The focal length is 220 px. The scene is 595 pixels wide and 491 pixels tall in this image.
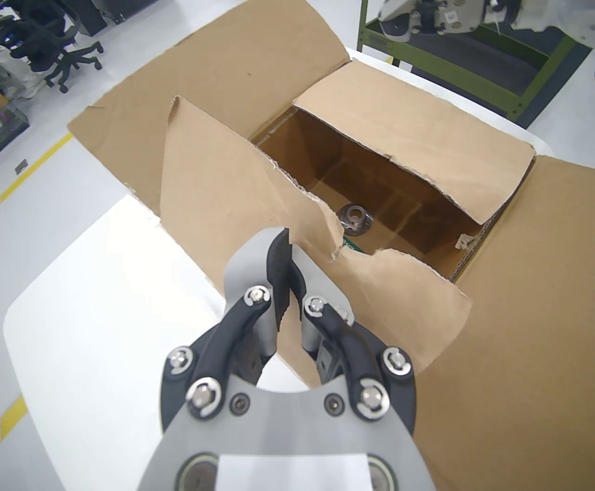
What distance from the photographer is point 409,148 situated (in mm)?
206

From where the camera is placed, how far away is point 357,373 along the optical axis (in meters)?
0.063

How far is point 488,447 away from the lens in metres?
0.110

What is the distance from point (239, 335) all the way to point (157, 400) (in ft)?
1.142

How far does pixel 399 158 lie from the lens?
20.2 centimetres

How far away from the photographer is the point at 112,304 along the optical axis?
375 mm

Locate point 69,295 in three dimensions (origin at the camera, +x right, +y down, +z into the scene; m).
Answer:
(-0.409, 0.087, 0.391)

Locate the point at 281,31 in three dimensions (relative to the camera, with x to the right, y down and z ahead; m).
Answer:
(-0.008, -0.257, 0.249)

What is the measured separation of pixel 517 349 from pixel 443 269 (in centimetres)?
8.4

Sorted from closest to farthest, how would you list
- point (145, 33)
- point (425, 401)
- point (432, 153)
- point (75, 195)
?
point (425, 401)
point (432, 153)
point (75, 195)
point (145, 33)

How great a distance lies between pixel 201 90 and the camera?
22.5cm

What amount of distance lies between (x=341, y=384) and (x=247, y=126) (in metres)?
0.258

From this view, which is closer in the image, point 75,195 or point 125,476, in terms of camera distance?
point 125,476

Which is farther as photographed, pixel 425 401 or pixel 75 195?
pixel 75 195

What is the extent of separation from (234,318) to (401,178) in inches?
14.69

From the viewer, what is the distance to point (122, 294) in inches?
14.92

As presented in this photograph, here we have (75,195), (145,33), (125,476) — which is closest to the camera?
(125,476)

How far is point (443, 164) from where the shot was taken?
19.4 cm

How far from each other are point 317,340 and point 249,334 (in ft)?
0.085

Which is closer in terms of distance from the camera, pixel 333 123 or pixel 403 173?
pixel 333 123

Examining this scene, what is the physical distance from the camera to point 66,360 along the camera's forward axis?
13.67 inches

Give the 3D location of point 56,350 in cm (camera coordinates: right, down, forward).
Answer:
(-40.5, 17.9, 35.5)

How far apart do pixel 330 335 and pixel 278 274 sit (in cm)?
3.8
